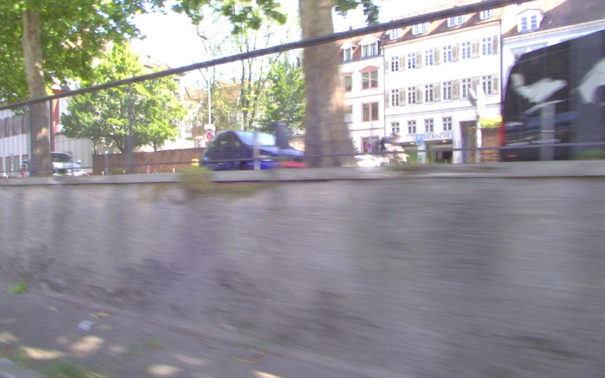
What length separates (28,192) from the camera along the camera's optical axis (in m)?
5.08

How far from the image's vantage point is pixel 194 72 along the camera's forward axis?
390 centimetres

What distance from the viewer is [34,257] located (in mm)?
4962

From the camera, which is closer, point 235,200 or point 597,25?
point 597,25

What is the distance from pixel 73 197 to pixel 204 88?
217cm

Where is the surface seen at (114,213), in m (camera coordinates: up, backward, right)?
(-0.25, -4.24, -1.99)

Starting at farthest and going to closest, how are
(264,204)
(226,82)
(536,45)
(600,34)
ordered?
(226,82) → (264,204) → (536,45) → (600,34)

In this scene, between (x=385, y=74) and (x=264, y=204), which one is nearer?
(x=385, y=74)

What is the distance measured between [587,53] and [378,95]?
4451cm

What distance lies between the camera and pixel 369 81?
3094mm

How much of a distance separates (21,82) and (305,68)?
2424 cm

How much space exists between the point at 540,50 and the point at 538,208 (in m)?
0.95

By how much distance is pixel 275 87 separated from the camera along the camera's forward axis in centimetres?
345

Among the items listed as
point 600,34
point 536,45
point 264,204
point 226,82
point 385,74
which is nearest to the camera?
point 600,34

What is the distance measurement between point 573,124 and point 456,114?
35270 millimetres

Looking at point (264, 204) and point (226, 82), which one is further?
point (226, 82)

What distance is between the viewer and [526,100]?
8.72 meters

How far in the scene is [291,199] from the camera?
10.8ft

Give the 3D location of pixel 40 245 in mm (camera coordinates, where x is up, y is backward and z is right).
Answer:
(-676, -4945, -3262)

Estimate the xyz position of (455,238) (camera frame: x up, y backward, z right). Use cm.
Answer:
(-30, -271, 96)

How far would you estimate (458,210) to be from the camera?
2715 mm

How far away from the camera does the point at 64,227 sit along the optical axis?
15.4ft

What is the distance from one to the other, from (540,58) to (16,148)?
6.11 meters
